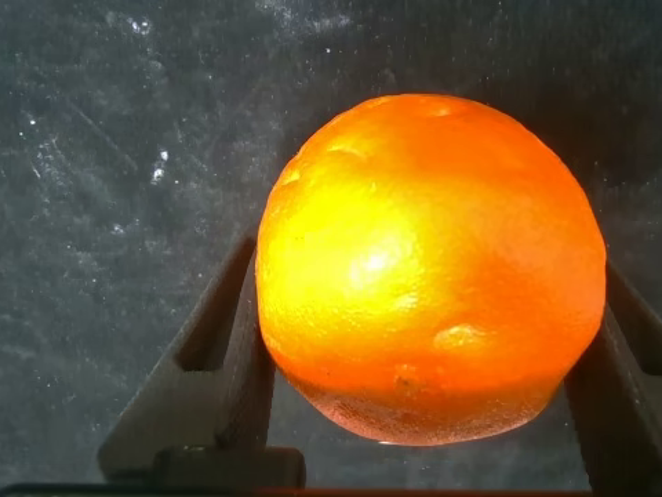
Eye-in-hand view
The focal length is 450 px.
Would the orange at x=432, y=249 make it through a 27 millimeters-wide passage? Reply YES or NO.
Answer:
NO
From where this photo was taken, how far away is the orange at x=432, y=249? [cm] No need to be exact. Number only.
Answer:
7
